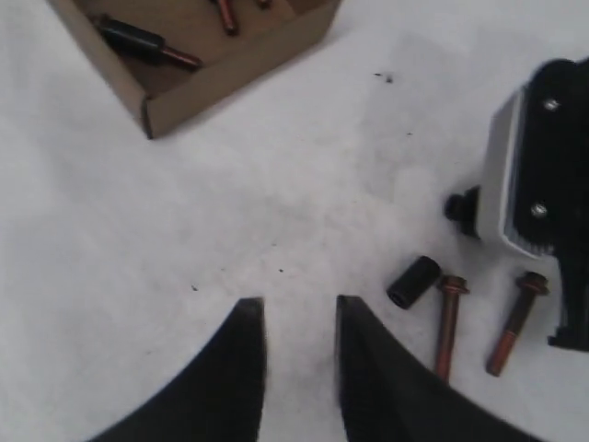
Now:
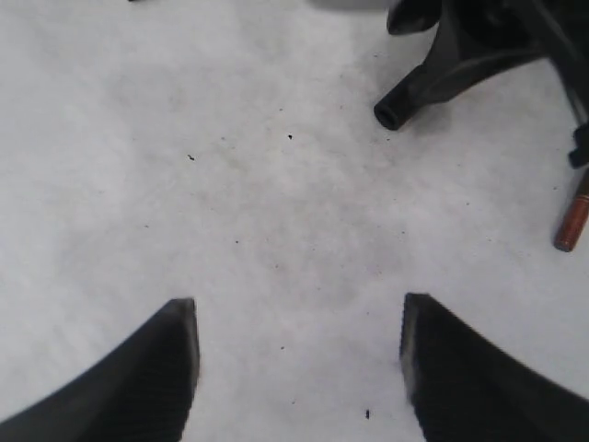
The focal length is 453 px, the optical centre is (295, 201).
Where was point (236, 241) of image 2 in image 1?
hidden
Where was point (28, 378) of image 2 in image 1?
out of view
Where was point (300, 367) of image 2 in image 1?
out of view
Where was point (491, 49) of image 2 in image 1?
moved
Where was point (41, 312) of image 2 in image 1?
out of view
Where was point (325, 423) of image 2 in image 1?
out of view
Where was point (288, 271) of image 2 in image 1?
hidden
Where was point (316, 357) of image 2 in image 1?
out of view
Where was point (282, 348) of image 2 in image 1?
out of view
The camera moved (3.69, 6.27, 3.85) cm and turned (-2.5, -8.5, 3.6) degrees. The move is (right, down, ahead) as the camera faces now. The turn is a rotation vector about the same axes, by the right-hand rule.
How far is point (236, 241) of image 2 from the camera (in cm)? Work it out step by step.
Match in image 1: hidden, so can't triangulate
Depth by eye ≈ 22.5 cm
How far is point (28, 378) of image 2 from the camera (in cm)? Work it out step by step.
Match in image 1: out of view, so can't triangulate
Depth by eye ≈ 20.6 cm
